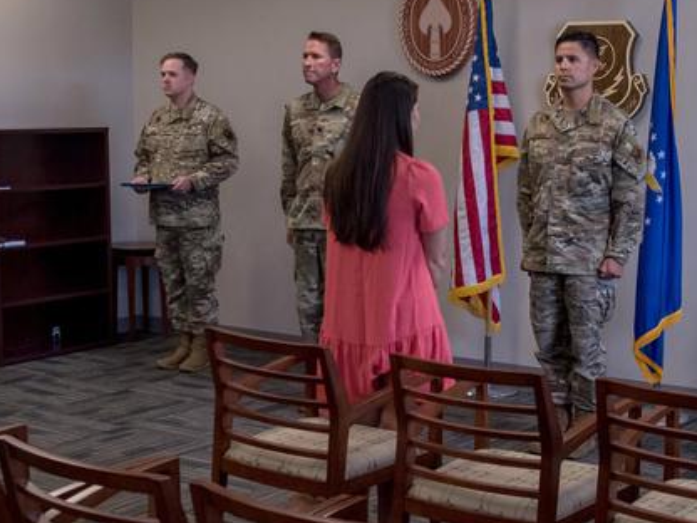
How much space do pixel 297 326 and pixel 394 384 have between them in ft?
15.1

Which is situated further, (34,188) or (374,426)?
(34,188)

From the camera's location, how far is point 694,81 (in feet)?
19.9

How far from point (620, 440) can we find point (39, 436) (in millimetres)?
3345

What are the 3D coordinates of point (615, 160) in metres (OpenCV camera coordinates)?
(1.09, -0.42, 5.16)

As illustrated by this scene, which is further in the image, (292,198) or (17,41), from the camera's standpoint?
(17,41)

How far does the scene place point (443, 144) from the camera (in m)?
7.01

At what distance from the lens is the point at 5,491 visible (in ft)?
8.76

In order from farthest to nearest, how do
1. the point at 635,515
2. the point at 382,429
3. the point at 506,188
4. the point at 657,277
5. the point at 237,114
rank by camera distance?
the point at 237,114 > the point at 506,188 > the point at 657,277 > the point at 382,429 > the point at 635,515

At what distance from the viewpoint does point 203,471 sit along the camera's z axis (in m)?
5.13

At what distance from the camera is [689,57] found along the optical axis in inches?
239

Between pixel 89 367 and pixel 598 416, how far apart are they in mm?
4770

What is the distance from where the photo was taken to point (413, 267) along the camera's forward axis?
3993 millimetres

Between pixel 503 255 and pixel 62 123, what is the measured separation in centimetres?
305

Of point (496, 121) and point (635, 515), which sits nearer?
point (635, 515)

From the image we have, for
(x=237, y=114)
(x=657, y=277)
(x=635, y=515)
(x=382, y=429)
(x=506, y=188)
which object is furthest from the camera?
(x=237, y=114)

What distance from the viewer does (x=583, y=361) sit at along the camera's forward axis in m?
5.32

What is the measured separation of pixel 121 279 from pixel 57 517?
19.1 ft

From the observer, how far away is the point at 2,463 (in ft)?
8.43

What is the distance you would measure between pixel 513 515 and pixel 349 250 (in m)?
1.19

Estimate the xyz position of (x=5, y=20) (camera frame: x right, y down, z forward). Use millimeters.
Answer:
(-1918, -1352, 7652)

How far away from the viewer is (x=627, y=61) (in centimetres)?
619

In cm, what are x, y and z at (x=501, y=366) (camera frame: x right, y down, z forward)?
(82, 56, 678)
